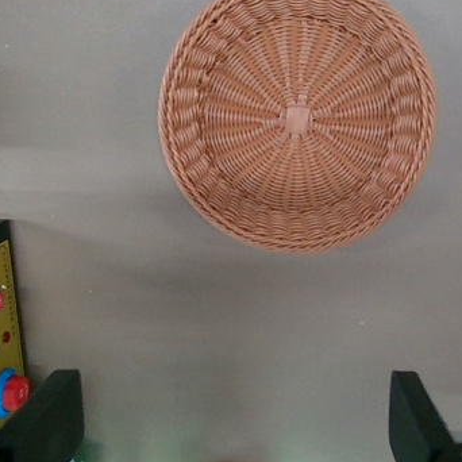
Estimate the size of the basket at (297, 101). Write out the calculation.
True size: about 29.1 cm
Edges: (198, 211), (395, 14)
Size in the image = sqrt((395 - 198)^2 + (211 - 14)^2) = 279 px
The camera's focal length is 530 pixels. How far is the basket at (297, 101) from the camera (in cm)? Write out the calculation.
Depth = focal length * true size / size in the image = 530 * 29.1 / 279 = 55.3 cm
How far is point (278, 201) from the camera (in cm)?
61.8
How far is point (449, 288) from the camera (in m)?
0.656
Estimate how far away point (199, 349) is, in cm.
68.7
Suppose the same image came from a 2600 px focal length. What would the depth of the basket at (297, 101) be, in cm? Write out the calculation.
Depth = focal length * true size / size in the image = 2600 * 29.1 / 279 = 271.2 cm
